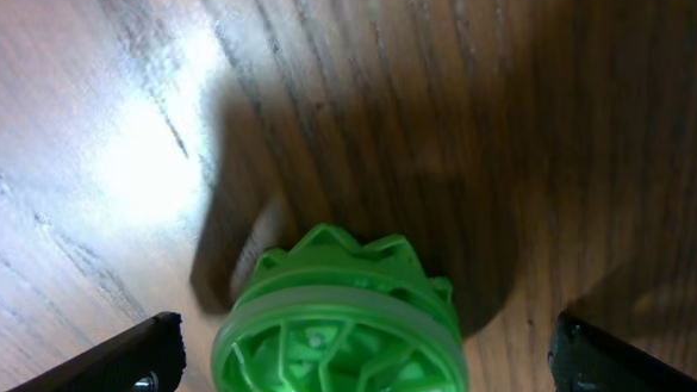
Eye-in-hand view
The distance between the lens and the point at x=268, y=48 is 6.7 centimeters.
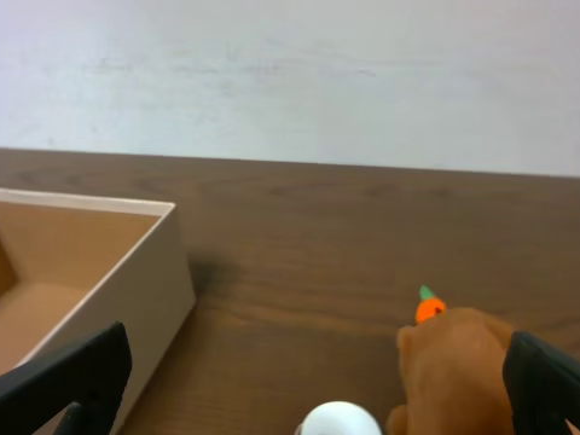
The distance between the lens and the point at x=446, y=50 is 49.1 centimeters.
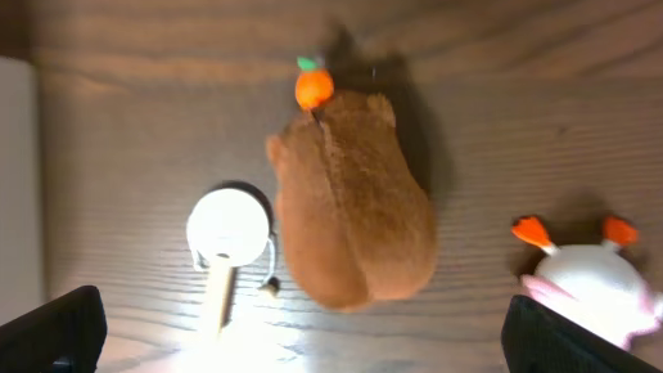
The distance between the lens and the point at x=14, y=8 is 26.6 centimeters.
